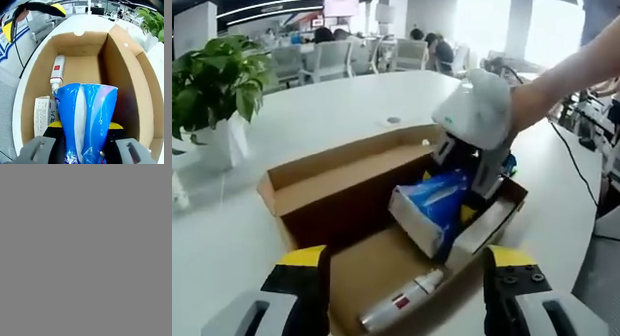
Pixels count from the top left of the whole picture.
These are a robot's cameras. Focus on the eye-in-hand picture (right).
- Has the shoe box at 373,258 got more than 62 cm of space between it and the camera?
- No
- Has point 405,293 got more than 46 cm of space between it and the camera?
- No
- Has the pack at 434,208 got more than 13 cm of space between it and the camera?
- Yes
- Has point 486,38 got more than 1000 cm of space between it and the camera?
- No
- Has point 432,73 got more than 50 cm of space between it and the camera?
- Yes
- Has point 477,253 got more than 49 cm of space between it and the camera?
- No
